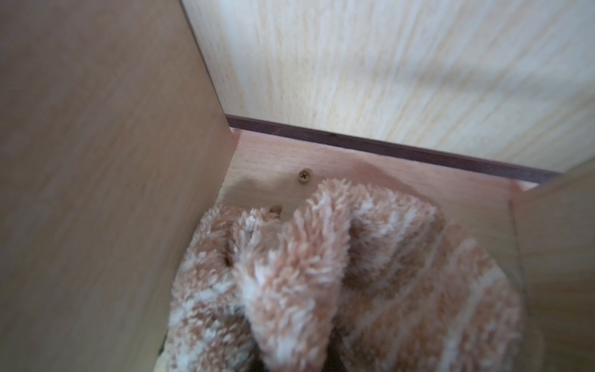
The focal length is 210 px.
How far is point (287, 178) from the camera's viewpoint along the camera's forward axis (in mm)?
140

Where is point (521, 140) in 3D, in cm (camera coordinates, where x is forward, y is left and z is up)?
(9.5, -10.4, 1.8)

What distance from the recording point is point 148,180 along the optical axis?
3.08 inches

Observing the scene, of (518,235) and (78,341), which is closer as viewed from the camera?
(78,341)

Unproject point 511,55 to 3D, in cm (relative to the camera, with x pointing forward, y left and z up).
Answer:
(6.9, -7.3, 3.9)

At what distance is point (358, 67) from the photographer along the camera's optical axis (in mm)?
85

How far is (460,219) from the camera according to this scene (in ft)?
0.412

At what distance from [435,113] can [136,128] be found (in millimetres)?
120

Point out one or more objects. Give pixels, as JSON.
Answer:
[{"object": "cloth", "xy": [321, 273]}]

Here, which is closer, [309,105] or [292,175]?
[309,105]

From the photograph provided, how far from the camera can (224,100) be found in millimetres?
118

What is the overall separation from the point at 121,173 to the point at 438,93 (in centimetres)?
12.1

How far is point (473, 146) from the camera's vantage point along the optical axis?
0.105m

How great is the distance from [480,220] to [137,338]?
0.186 m

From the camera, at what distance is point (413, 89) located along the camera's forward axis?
0.287ft

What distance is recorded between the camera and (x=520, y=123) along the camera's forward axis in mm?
88

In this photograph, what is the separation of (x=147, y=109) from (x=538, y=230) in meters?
0.185

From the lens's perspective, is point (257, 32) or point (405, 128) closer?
point (257, 32)
